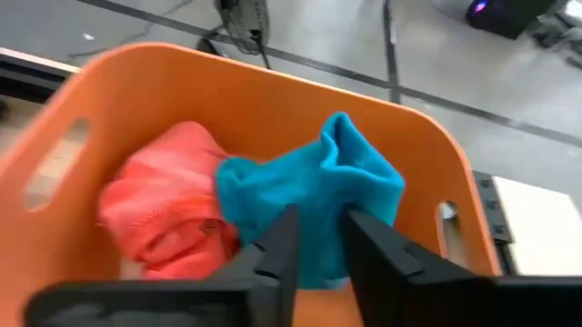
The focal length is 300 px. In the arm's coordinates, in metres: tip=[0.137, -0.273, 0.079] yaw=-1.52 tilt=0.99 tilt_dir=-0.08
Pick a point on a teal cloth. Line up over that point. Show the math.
Teal cloth: pixel (314, 204)
Spot straight below the gripper: (324, 214)
Offset right in the image: about -0.006 m
Offset up in the image: about 0.000 m
Image right, in the arm's axes = (cos(yaw), sin(yaw)) = (cos(-1.52), sin(-1.52)) = (0.051, -0.999)
Image up, in the arm's axes = (-sin(yaw), cos(yaw)) = (0.999, 0.051)
Move = offset right * image right + offset up * image up = -0.006 * (0.051, -0.999) + 0.000 * (0.999, 0.051) = (0.000, 0.006) m
New position = tip + move = (0.137, -0.273) + (0.000, 0.006) = (0.137, -0.267) m
Distance to move = sqrt(0.000^2 + 0.006^2) = 0.006 m
Lined up to begin with (within 0.02 m)? 0.006 < 0.02, so yes
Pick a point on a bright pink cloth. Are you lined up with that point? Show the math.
Bright pink cloth: pixel (162, 213)
Spot straight below the gripper: (324, 214)
Offset right in the image: about -0.068 m
Offset up in the image: about 0.014 m
Image right, in the arm's axes = (cos(yaw), sin(yaw)) = (cos(-1.52), sin(-1.52)) = (0.051, -0.999)
Image up, in the arm's axes = (-sin(yaw), cos(yaw)) = (0.999, 0.051)
Move = offset right * image right + offset up * image up = -0.068 * (0.051, -0.999) + 0.014 * (0.999, 0.051) = (0.011, 0.069) m
New position = tip + move = (0.137, -0.273) + (0.011, 0.069) = (0.148, -0.204) m
Distance to move = sqrt(0.011^2 + 0.069^2) = 0.070 m
Lined up (within 0.02 m)? 0.070 >= 0.02, so no
